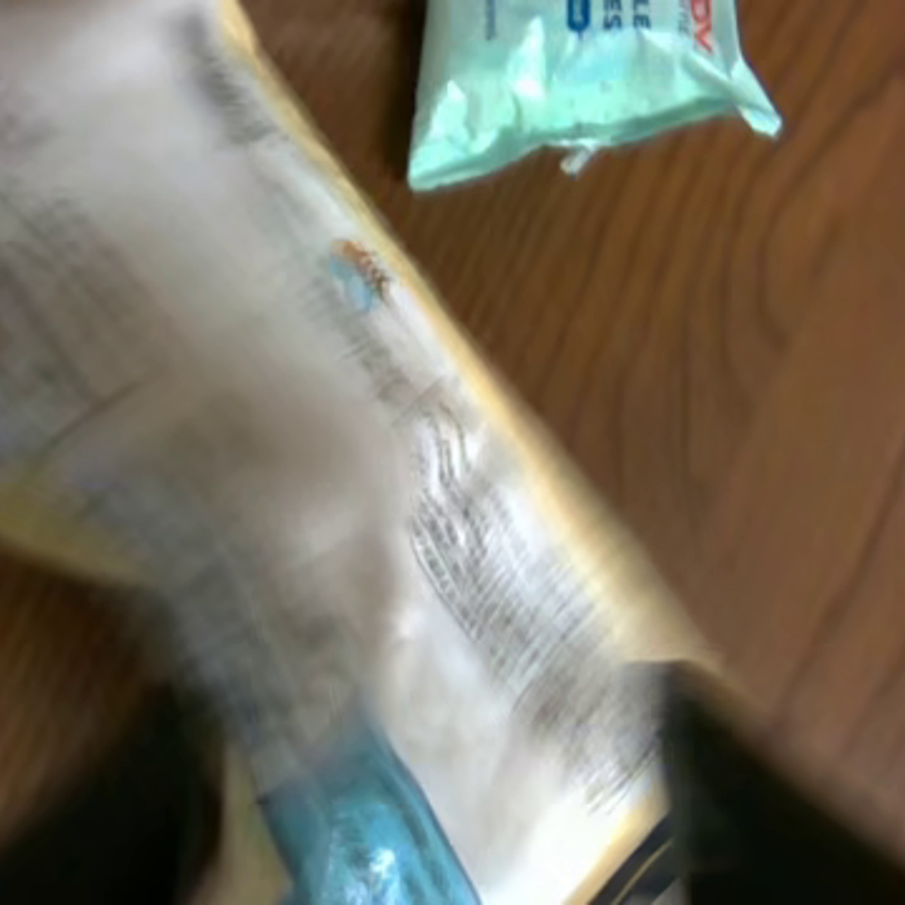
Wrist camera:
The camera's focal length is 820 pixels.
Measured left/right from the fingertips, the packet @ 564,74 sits 3.4 cm right.
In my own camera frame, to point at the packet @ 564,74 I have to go up.
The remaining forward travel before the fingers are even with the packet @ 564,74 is 12.1 cm.
